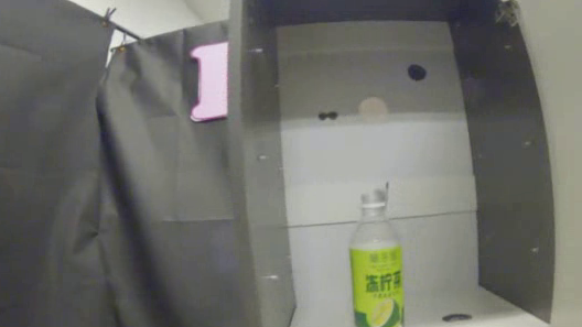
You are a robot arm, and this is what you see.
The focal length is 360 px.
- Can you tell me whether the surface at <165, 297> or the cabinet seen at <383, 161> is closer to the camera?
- the cabinet seen at <383, 161>
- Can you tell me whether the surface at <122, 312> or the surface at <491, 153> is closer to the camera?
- the surface at <491, 153>
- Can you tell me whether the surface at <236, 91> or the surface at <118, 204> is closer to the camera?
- the surface at <236, 91>
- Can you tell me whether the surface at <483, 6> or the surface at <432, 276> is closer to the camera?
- the surface at <483, 6>
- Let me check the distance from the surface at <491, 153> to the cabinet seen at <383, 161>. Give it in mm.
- roughly 208 millimeters
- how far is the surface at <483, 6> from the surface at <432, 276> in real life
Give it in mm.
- roughly 592 millimeters
